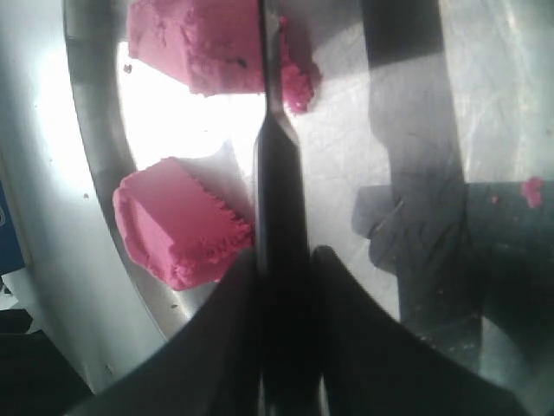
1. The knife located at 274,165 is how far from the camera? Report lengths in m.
0.107 m
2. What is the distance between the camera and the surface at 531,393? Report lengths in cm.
9.8 cm
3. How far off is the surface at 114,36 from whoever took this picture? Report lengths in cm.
22.4 cm
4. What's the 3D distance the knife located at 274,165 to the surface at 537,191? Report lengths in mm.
58 mm
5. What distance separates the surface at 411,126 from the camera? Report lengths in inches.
4.2 in
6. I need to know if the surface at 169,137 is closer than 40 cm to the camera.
yep
